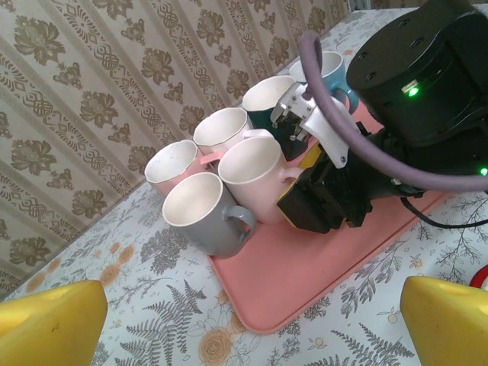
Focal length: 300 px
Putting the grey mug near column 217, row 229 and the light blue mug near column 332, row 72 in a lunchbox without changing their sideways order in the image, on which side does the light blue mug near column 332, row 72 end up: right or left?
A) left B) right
B)
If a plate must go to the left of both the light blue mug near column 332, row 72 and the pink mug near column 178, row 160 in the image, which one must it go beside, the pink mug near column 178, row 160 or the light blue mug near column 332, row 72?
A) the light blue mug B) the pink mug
B)
